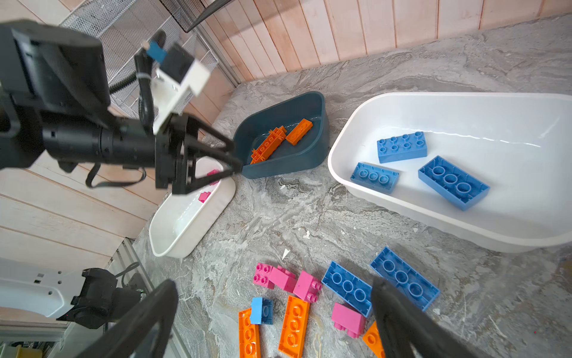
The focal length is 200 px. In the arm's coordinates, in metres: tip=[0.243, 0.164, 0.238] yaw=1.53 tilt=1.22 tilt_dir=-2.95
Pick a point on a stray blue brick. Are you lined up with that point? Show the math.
Stray blue brick: pixel (459, 188)
Spot straight below the gripper: (364, 323)
Offset right in the picture ~ 0.150 m
Offset up in the picture ~ 0.123 m
Picture right, in the arm's axes = (cos(yaw), sin(yaw)) = (cos(1.53), sin(1.53)) = (0.041, 0.999)
Picture up, in the arm's axes = (-sin(yaw), cos(yaw)) = (-0.999, 0.041)
Move = offset right * picture right + offset up * picture up = 0.150 * (0.041, 0.999) + 0.123 * (-0.999, 0.041) = (-0.117, 0.155) m
Target = tip + move = (0.243, 0.164) + (-0.117, 0.155) = (0.126, 0.319) m
Length of the move = sqrt((-0.117)**2 + 0.155**2) = 0.194 m
Lined up (within 0.02 m)? 0.194 >= 0.02, so no
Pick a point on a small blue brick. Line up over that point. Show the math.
Small blue brick: pixel (376, 178)
Spot straight below the gripper: (364, 323)
Offset right in the picture ~ 0.067 m
Offset up in the picture ~ 0.172 m
Picture right, in the arm's axes = (cos(yaw), sin(yaw)) = (cos(1.53), sin(1.53)) = (0.041, 0.999)
Picture up, in the arm's axes = (-sin(yaw), cos(yaw)) = (-0.999, 0.041)
Move = offset right * picture right + offset up * picture up = 0.067 * (0.041, 0.999) + 0.172 * (-0.999, 0.041) = (-0.169, 0.074) m
Target = tip + move = (0.243, 0.164) + (-0.169, 0.074) = (0.074, 0.238) m
Length of the move = sqrt((-0.169)**2 + 0.074**2) = 0.184 m
Lined up before moving (within 0.02 m)? 0.184 >= 0.02, so no
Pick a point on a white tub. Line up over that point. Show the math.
White tub: pixel (503, 136)
Spot straight below the gripper: (364, 323)
Offset right in the picture ~ 0.219 m
Offset up in the picture ~ 0.173 m
Picture right, in the arm's axes = (cos(yaw), sin(yaw)) = (cos(1.53), sin(1.53)) = (0.041, 0.999)
Picture up, in the arm's axes = (-sin(yaw), cos(yaw)) = (-0.999, 0.041)
Move = offset right * picture right + offset up * picture up = 0.219 * (0.041, 0.999) + 0.173 * (-0.999, 0.041) = (-0.164, 0.226) m
Target = tip + move = (0.243, 0.164) + (-0.164, 0.226) = (0.079, 0.390) m
Length of the move = sqrt((-0.164)**2 + 0.226**2) = 0.279 m
Lined up before moving (within 0.02 m)? 0.279 >= 0.02, so no
